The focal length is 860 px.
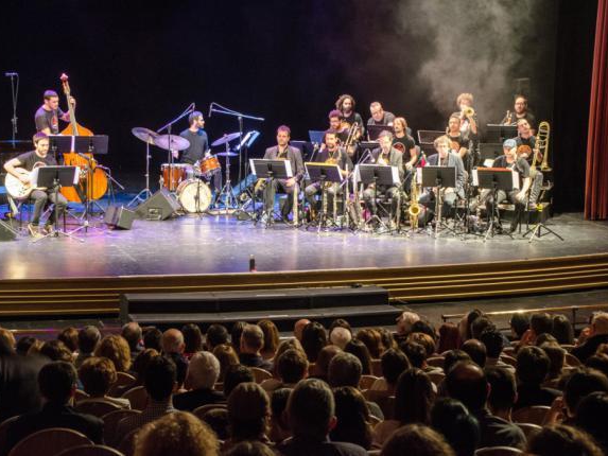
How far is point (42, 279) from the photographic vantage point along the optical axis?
28.4 feet

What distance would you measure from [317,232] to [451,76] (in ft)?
17.2

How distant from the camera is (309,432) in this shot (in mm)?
3076

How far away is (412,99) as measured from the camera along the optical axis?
1654 cm

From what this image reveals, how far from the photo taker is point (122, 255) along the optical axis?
10242mm

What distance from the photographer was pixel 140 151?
1894cm

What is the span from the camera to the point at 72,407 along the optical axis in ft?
13.1

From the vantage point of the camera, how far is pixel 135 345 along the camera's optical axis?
6.14 metres

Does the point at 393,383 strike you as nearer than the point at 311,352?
Yes

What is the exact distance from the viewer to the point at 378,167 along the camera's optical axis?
11849 millimetres

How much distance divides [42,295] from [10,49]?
9419 millimetres

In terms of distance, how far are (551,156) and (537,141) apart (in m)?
1.62

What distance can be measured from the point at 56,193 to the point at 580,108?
8.84m

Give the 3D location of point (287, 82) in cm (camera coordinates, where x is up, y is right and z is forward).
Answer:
(295, -34, 1743)

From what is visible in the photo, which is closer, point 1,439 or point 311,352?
point 1,439

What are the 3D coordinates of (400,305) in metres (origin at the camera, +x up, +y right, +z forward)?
(-0.88, 1.09, 9.68)

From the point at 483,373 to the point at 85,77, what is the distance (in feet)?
48.9

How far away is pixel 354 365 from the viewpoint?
424cm

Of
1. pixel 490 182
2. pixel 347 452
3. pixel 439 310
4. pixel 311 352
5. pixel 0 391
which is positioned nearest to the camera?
pixel 347 452

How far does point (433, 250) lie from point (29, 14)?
10029 millimetres

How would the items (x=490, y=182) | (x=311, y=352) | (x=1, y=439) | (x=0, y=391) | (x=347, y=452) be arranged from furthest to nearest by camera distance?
(x=490, y=182) → (x=311, y=352) → (x=0, y=391) → (x=1, y=439) → (x=347, y=452)

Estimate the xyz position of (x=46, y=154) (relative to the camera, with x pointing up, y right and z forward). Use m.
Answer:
(1.00, -3.48, 11.68)

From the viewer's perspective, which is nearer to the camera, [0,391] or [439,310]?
[0,391]
